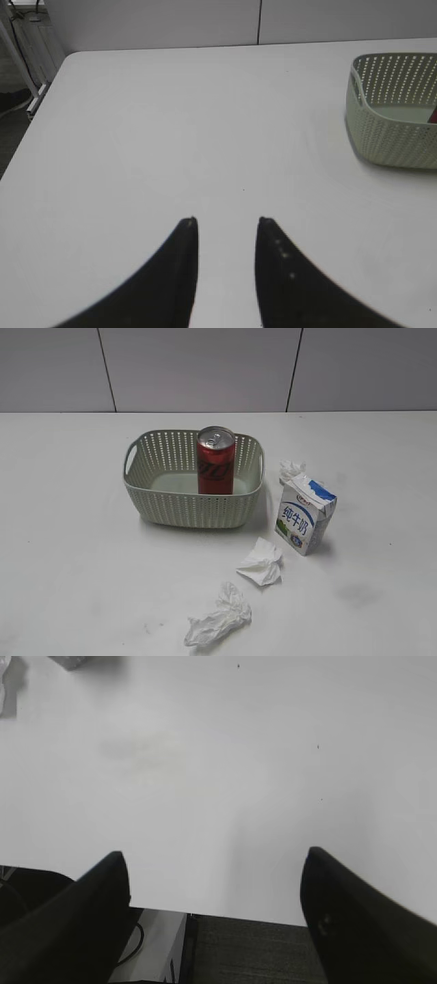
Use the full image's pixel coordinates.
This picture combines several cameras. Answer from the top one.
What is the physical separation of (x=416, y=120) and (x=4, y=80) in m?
1.96

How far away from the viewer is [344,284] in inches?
13.09

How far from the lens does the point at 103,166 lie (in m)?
0.44

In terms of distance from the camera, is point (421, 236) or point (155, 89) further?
point (155, 89)

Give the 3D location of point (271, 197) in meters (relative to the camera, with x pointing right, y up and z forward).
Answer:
(0.064, -0.054, 0.406)

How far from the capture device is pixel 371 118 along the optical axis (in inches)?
15.25

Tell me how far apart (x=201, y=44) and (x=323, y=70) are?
24.3 centimetres

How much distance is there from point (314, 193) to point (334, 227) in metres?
0.05

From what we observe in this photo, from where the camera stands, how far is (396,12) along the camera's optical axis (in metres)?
0.66

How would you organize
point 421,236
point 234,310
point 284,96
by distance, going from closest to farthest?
1. point 234,310
2. point 421,236
3. point 284,96

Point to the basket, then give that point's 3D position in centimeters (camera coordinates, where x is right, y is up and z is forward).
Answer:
(389, 130), at (19.3, 2.6, 38.1)

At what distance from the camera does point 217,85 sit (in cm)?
57.2

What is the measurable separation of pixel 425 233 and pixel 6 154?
1517mm

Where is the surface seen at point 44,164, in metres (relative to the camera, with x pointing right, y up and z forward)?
(-0.231, -0.015, 0.449)

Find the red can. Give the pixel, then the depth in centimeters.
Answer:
(434, 115), 44.2 centimeters

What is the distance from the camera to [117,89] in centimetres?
56.6

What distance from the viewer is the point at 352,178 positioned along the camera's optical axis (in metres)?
0.43

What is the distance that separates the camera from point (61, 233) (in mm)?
375

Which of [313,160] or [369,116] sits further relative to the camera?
[313,160]
